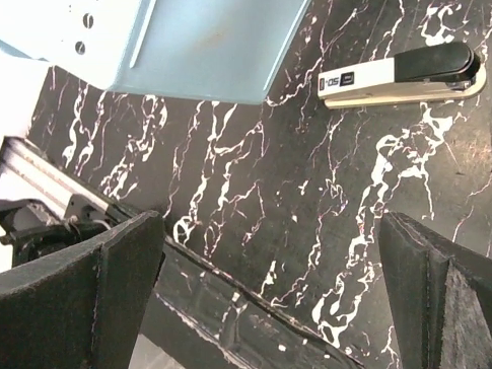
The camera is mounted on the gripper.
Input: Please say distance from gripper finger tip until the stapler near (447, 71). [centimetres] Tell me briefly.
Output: Something like 23.3 cm.
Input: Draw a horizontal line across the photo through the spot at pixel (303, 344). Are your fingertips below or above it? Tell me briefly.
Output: The fingertips appear above the spot at pixel (303, 344) in the photo.
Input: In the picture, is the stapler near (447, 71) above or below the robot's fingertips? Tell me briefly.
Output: The stapler near (447, 71) appears above the robot's fingertips in the picture.
